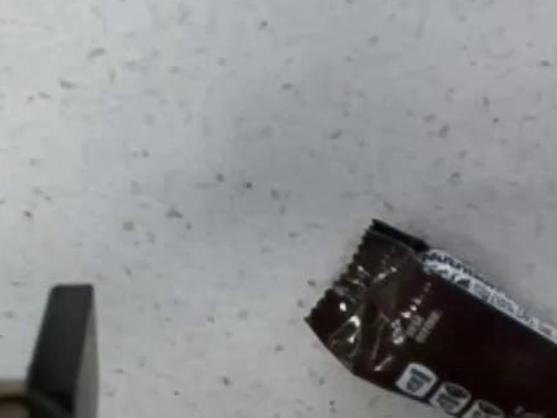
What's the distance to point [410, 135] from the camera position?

0.22 m

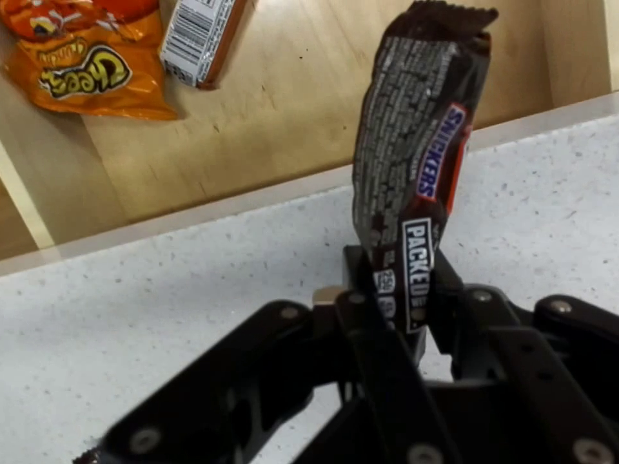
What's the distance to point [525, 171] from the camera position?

0.20 m

